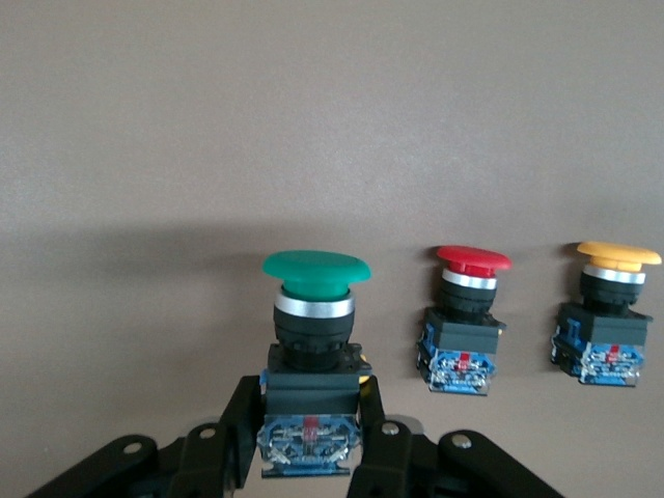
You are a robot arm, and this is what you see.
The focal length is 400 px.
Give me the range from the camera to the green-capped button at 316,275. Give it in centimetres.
The depth is 13.1 centimetres.

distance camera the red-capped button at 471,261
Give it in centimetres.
I'd estimate 20.0 centimetres.

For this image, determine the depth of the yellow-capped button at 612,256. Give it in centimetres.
The depth is 21.1 centimetres.

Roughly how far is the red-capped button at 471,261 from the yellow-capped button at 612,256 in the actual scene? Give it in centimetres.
It's about 8.0 centimetres.

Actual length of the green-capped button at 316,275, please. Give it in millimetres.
It measures roughly 33 millimetres.

